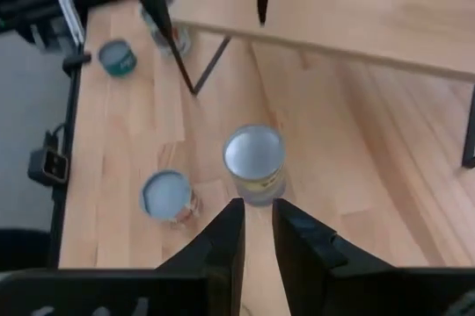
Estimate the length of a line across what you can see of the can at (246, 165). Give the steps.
True size ≈ 5.9 cm
Endpoints: (225, 165), (282, 165)
Size in the image = 282 - 225 = 57 px
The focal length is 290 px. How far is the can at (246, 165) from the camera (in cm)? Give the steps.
Depth = focal length × true size / size in the image = 290 × 5.9 / 57 = 30.0 cm
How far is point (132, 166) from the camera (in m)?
0.44
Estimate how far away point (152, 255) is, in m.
0.37
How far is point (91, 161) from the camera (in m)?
0.45
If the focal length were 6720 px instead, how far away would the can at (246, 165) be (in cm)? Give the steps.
Depth = focal length × true size / size in the image = 6720 × 5.9 / 57 = 695.6 cm
